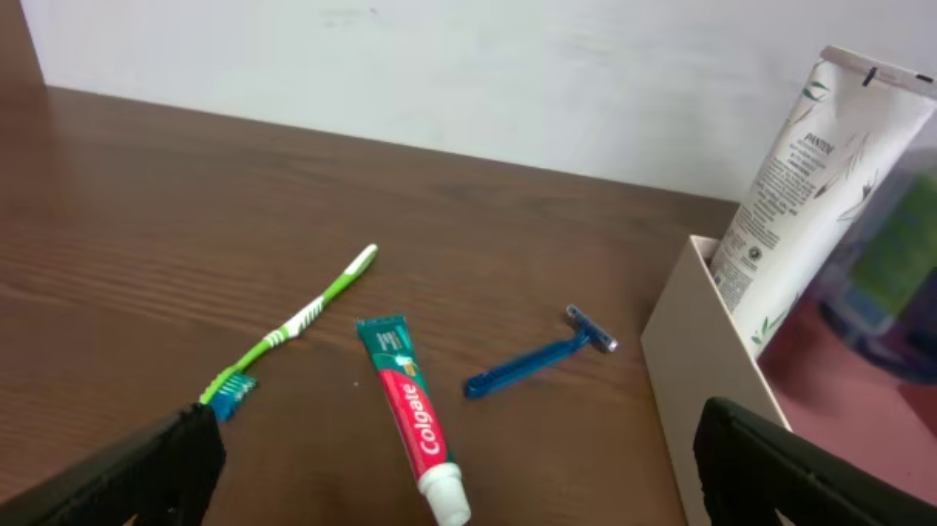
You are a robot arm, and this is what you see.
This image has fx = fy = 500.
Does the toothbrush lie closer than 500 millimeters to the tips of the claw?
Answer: Yes
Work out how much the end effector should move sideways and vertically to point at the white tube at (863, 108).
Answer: 194 millimeters right; 30 millimeters up
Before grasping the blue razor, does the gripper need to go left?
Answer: No
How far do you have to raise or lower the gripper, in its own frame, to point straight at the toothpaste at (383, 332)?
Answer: 118 millimeters down
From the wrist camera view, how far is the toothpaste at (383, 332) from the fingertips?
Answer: Around 233 millimeters
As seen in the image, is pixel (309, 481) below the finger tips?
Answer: Yes
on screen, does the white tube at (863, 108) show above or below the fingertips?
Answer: Above
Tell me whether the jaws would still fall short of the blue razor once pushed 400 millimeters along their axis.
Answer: No
